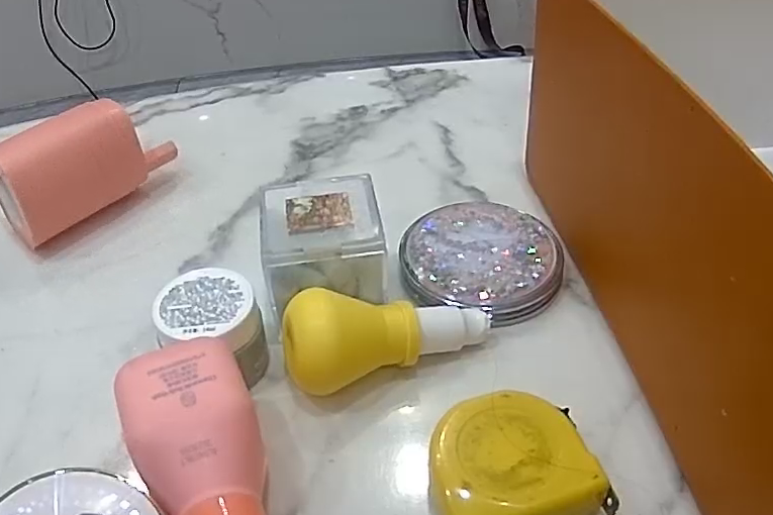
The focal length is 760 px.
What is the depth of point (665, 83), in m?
0.219
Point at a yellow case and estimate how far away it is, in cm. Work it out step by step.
Position in the image: (511, 469)
Opposite edges: (439, 502), (581, 438)
Size in the image = sqrt((581 - 439)^2 + (502 - 438)^2) = 156 px
Real size ≈ 5.2 cm
Depth = focal length * real size / size in the image = 760 * 5.2 / 156 = 25.3 cm
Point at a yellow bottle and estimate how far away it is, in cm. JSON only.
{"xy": [336, 336], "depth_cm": 26.5}
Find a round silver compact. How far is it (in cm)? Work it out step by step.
Position in the image: (494, 260)
Opposite edges: (403, 238), (561, 282)
Size in the image = sqrt((561 - 403)^2 + (282 - 238)^2) = 164 px
Real size ≈ 7.2 cm
Depth = focal length * real size / size in the image = 760 * 7.2 / 164 = 33.4 cm
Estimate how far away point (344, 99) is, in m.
0.450
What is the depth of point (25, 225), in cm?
34.1
